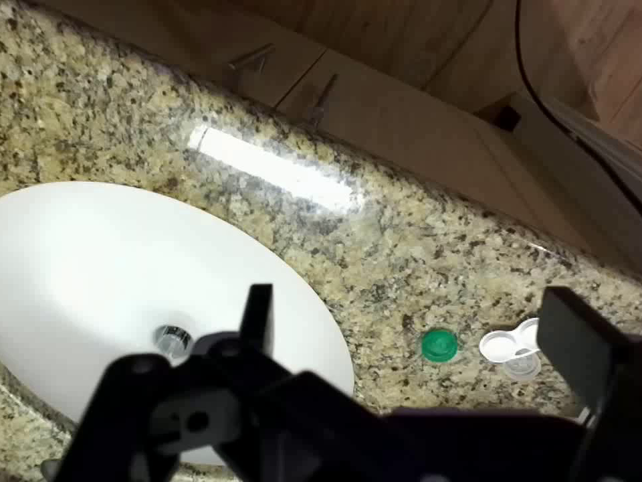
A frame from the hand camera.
Operator: Which has the lower depth value, the point at (23, 108) or the point at (119, 244)?
Robot: point at (23, 108)
Operator: Find the distance between the point at (581, 381) and the camera. Answer in inches. Just the number.
Robot: 5.4
Operator: Distance of the point at (628, 407) from the lens (inches)? Just the number.
Robot: 3.6
